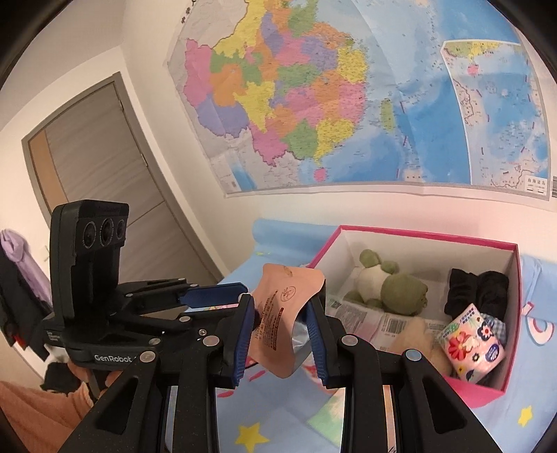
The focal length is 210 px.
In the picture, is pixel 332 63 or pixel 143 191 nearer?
pixel 332 63

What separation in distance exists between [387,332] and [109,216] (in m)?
0.315

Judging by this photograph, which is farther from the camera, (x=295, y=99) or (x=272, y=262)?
(x=272, y=262)

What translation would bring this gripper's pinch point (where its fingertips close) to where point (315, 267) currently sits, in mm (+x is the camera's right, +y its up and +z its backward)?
(50, 4, -177)

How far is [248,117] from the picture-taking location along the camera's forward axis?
1.398 feet

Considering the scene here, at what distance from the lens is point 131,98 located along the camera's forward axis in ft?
3.119

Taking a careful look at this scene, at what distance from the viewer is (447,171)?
8.13 inches

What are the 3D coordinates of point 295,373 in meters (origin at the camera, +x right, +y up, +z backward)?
(0.021, -0.178, -0.257)

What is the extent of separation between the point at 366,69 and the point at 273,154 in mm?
289

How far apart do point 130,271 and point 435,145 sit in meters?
1.569

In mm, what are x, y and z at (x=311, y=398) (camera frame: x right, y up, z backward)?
(39, -191, -216)

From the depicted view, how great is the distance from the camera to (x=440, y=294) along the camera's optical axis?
242 mm

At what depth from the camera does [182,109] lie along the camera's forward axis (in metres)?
0.630

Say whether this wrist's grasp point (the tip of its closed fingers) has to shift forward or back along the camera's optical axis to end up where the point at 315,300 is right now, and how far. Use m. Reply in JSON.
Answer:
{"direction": "back", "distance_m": 0.026}

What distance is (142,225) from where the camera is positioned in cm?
119.8

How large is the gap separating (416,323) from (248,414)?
9.63 inches

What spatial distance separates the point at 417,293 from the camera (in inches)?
8.60

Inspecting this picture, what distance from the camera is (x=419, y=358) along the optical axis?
2.17 inches

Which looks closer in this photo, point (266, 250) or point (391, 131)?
point (391, 131)

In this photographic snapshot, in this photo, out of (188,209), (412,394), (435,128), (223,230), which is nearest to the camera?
(412,394)

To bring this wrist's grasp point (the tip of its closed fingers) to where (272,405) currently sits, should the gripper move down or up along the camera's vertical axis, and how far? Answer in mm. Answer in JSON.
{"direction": "down", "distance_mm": 179}

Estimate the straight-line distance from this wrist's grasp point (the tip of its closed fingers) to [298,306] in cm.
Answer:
2.5

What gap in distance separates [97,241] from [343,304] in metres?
0.290

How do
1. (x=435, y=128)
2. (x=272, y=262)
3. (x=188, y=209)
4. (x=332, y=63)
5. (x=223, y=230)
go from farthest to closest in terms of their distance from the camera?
(x=188, y=209)
(x=223, y=230)
(x=272, y=262)
(x=332, y=63)
(x=435, y=128)

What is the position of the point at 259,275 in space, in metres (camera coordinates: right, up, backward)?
(-0.049, -0.074, -0.516)

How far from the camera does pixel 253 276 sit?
1.706 ft

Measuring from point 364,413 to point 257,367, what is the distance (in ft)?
0.982
